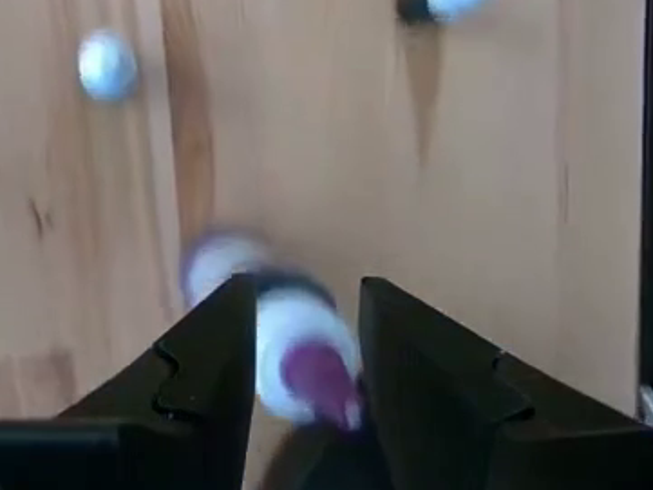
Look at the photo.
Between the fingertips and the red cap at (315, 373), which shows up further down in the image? The red cap at (315, 373)
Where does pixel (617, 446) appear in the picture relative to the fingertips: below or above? Below
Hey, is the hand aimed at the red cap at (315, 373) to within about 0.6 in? Nope
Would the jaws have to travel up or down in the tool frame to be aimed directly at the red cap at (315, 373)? Down
